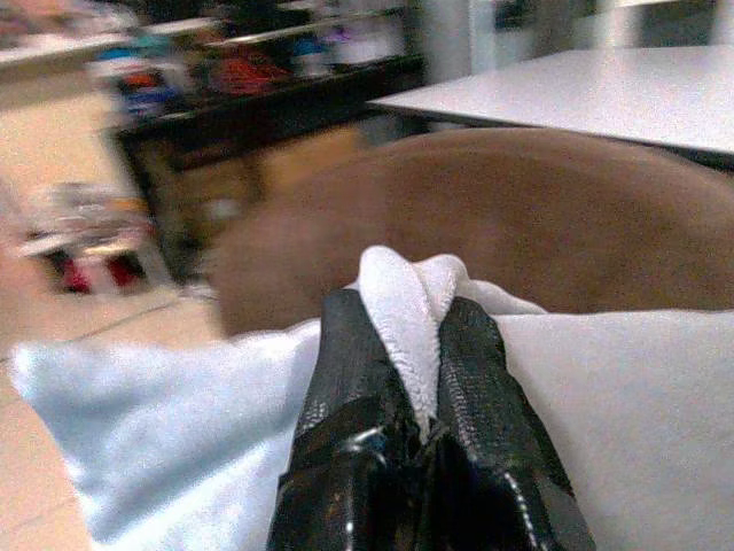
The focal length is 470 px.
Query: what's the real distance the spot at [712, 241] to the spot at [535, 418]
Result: 442mm
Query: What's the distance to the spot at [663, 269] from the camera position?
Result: 419mm
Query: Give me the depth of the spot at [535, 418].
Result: 61mm
